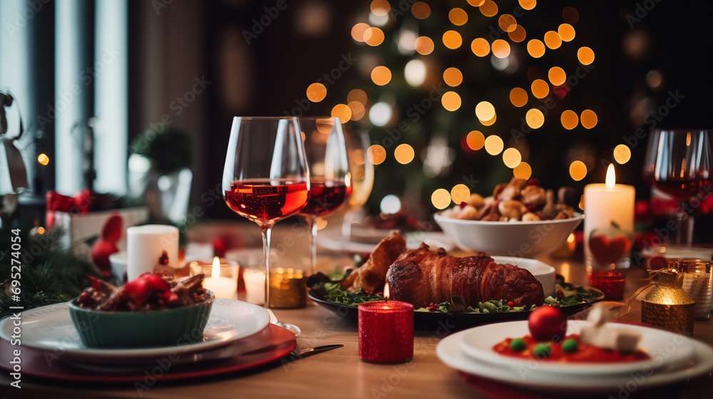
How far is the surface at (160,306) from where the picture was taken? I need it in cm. 90.5 centimetres, roughly.
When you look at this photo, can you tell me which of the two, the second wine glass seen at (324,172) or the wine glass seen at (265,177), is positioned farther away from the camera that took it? The second wine glass, by depth.
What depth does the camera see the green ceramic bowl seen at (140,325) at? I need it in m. I'd estimate 0.892 metres.
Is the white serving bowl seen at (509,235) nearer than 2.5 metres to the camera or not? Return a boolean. true
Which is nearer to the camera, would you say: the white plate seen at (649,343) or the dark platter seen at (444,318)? The white plate, by the look of it.
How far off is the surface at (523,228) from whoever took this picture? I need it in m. It's roughly 1.247 metres from the lens.
